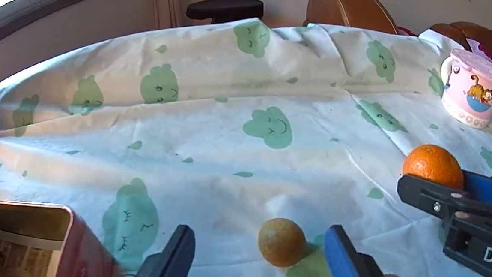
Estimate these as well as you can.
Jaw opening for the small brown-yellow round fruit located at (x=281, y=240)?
1.0 in
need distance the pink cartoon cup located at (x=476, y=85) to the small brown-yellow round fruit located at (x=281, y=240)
12.3 in
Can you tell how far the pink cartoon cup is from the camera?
9.2 in
